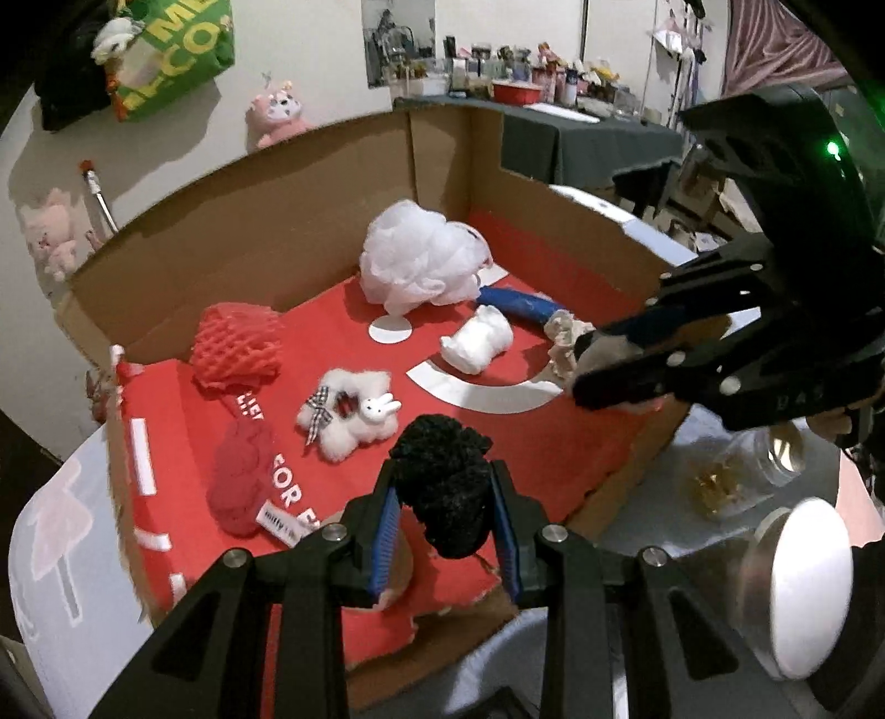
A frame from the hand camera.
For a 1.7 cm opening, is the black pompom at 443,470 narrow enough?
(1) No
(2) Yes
1

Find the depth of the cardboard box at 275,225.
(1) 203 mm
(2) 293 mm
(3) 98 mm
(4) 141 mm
1

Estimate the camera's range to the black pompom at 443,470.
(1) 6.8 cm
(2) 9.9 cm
2

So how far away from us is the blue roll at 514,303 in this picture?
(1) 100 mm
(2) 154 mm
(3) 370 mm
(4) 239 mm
4

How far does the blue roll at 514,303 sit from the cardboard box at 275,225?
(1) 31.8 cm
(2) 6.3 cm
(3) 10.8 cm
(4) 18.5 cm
4

